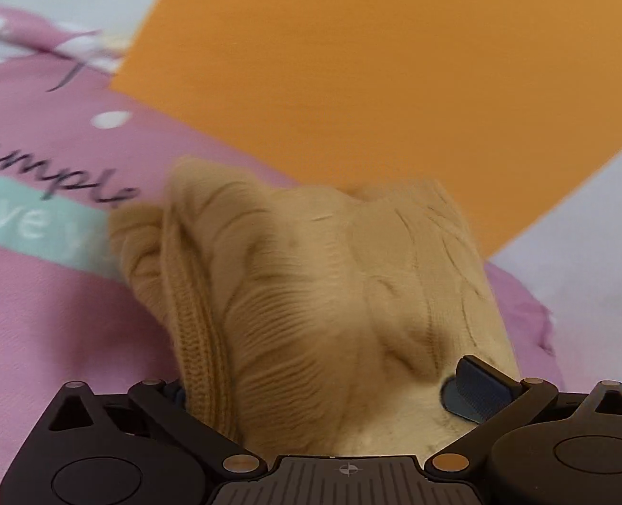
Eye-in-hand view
Question: Is the surface at (333, 1) nearer to the camera than the orange panel at (403, 69), or the other way round? Answer in a sentence.
Answer: Between the orange panel at (403, 69) and the surface at (333, 1), the one that comes first in depth is the surface at (333, 1).

